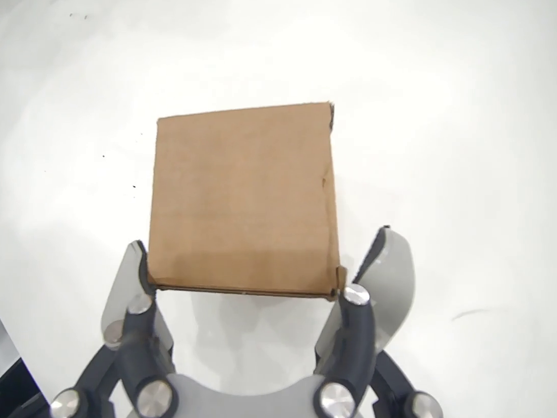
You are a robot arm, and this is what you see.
<question>How about the brown cardboard carton seen at (x=245, y=212), does it exceed 0.11 m across?
1) Yes
2) No</question>
<answer>2</answer>
